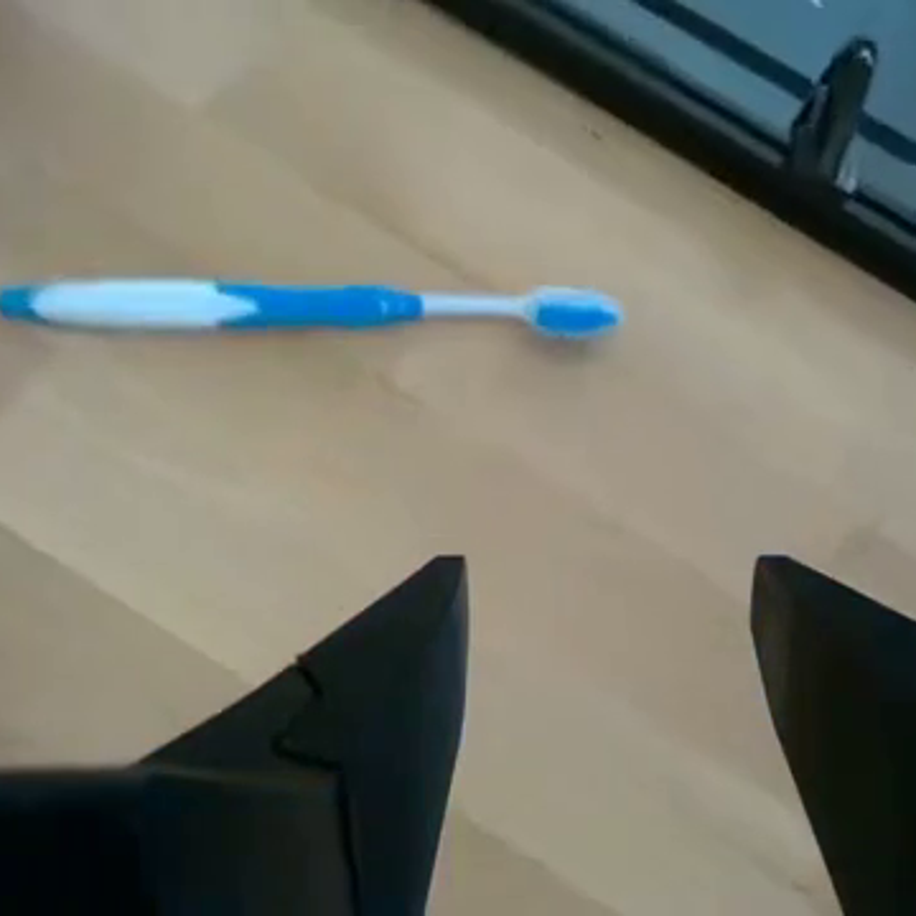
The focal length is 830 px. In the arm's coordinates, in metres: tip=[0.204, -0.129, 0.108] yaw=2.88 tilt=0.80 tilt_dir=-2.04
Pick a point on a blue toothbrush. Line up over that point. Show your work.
Blue toothbrush: pixel (281, 306)
Spot straight below the gripper: (486, 707)
Error right in the picture: about -0.066 m
Error up in the picture: about 0.112 m
Picture right, in the arm's axes = (cos(yaw), sin(yaw)) = (cos(2.88), sin(2.88)) = (-0.966, 0.259)
Picture up, in the arm's axes = (-sin(yaw), cos(yaw)) = (-0.259, -0.966)
Move = error right * picture right + error up * picture up = -0.066 * (-0.966, 0.259) + 0.112 * (-0.259, -0.966) = (0.035, -0.125) m
Goal = tip + move = (0.204, -0.129) + (0.035, -0.125) = (0.239, -0.254) m
Distance to move = sqrt(0.035^2 + (-0.125)^2) = 0.130 m
Lined up already (within 0.02 m)? 0.130 >= 0.02, so no
